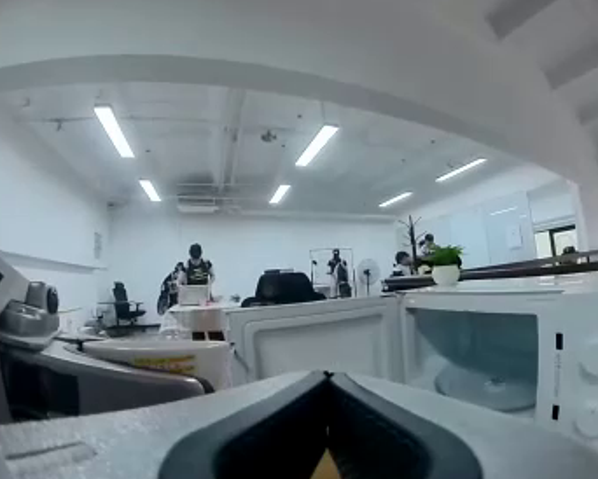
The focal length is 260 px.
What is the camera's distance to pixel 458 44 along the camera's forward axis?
6.257 feet

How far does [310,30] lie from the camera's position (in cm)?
141.4

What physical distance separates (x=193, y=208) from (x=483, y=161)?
232.75 inches

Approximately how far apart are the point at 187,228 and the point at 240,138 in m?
2.476

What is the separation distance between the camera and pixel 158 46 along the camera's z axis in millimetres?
1138

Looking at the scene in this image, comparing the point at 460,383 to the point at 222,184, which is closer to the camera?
the point at 460,383

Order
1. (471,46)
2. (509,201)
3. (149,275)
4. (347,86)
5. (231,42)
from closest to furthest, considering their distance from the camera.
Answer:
(231,42) → (347,86) → (471,46) → (509,201) → (149,275)

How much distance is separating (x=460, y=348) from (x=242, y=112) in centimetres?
385.5

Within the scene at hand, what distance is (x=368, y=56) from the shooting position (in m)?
1.511

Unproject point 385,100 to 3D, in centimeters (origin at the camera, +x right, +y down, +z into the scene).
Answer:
(54.9, -92.4, 156.6)

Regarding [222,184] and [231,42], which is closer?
[231,42]

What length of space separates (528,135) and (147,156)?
5606 mm

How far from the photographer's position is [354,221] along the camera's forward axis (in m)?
5.927

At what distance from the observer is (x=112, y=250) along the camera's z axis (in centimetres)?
537.5

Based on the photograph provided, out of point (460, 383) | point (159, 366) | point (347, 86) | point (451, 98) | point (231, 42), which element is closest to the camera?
point (159, 366)

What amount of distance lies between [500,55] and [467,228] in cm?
321.6

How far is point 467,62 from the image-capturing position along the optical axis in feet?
6.222

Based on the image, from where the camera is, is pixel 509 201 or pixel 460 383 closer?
pixel 460 383

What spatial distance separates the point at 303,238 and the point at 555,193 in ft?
16.589

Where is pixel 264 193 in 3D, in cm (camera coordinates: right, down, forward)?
(-73.4, -98.7, 562.6)

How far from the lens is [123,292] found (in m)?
5.329

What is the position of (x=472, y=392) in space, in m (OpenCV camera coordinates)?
(0.329, 0.299, 0.399)

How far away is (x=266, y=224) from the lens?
569.5cm
